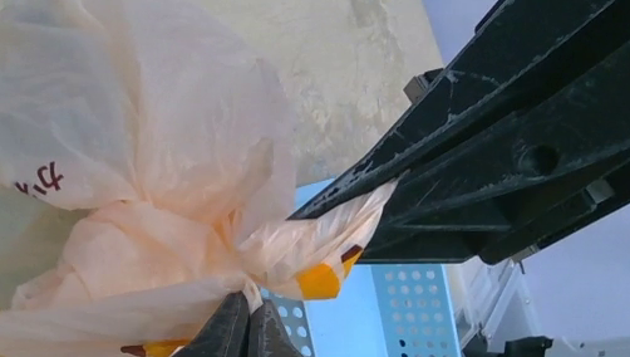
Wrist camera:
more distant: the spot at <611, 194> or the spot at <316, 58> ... the spot at <316, 58>
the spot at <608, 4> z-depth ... 13 centimeters
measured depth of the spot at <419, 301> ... 56 centimeters
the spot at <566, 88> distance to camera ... 14 centimeters
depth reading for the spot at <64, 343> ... 15 centimeters
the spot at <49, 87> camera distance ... 19 centimeters
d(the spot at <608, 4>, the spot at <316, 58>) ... 45 centimeters
